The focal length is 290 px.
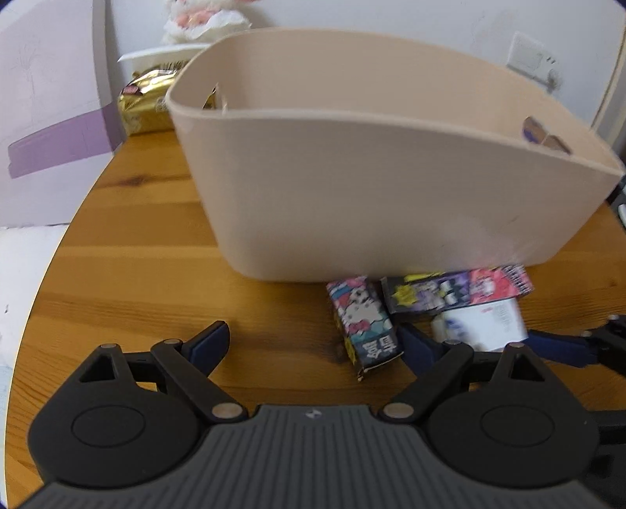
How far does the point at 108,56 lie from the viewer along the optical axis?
1.208ft

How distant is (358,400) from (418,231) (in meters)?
0.094

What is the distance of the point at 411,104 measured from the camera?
0.270m

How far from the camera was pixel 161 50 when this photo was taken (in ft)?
0.798

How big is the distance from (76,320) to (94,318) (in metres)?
0.019

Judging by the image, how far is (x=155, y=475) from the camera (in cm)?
3.6

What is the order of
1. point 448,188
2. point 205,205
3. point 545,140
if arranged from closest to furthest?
1. point 448,188
2. point 205,205
3. point 545,140

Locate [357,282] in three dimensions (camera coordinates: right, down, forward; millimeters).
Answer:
(24, 16, 162)

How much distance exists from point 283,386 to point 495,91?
347 mm

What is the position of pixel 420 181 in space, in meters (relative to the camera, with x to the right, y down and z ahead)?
(0.041, -0.028, 0.105)

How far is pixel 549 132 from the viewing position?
194 mm

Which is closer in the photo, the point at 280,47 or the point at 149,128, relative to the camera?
the point at 280,47

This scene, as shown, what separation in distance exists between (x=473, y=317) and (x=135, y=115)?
0.406m

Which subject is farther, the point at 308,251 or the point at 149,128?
the point at 149,128

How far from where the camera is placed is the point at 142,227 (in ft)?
0.697

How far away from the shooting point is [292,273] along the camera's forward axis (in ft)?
0.543

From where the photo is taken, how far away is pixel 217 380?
14.6cm

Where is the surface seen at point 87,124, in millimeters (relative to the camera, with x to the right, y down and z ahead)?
(-428, -246, 383)

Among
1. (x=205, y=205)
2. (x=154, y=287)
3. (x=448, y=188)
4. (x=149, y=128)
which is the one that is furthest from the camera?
(x=149, y=128)

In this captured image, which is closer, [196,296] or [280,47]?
[196,296]

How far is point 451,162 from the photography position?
0.317 ft

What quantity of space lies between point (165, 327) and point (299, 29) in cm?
26.4

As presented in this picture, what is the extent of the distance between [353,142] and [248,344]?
124 millimetres
